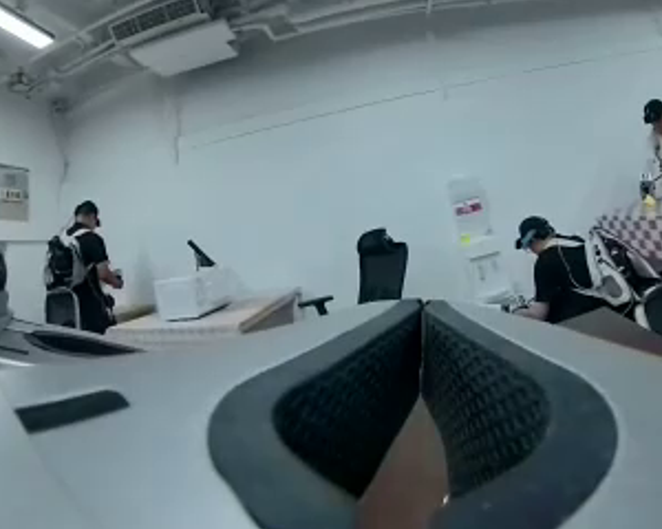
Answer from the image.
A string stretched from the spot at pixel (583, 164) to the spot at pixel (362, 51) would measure 2.14 metres.
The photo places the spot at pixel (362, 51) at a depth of 2.47 metres.
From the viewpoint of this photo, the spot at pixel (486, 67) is 2.19 metres away.
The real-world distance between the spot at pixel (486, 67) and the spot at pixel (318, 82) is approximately 1.47 metres.
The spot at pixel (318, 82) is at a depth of 2.62 metres.
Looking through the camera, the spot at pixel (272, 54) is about 2.71 metres away.
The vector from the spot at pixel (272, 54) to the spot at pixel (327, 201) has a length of 1.48 metres.
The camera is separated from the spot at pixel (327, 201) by 2.70 metres.
